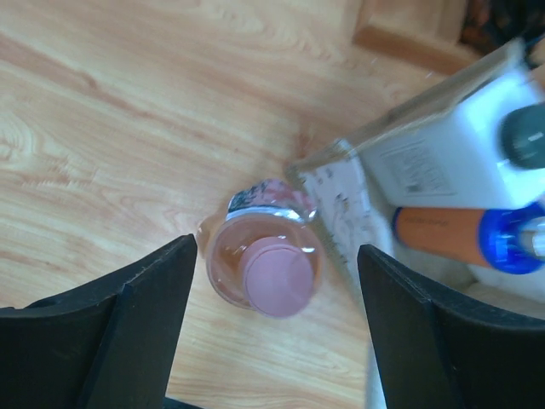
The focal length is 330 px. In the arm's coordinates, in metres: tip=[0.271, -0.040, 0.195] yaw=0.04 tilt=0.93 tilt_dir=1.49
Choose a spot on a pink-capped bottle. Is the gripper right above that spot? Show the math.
Pink-capped bottle: pixel (261, 250)
Spot straight below the gripper: (276, 248)
Gap right in the picture ~ -0.008 m
Gap up in the picture ~ 0.000 m
Picture right, in the arm's axes = (cos(yaw), sin(yaw)) = (cos(0.04), sin(0.04)) = (0.999, 0.040)
Picture up, in the arm's axes = (-sin(yaw), cos(yaw)) = (-0.040, 0.999)
Move = gap right * picture right + gap up * picture up = -0.008 * (0.999, 0.040) + 0.000 * (-0.040, 0.999) = (-0.008, 0.000) m
Target = tip + move = (0.271, -0.040) + (-0.008, 0.000) = (0.263, -0.040) m
Distance to move = sqrt((-0.008)**2 + 0.000**2) = 0.008 m
Lined up (within 0.02 m)? 0.008 < 0.02, so yes
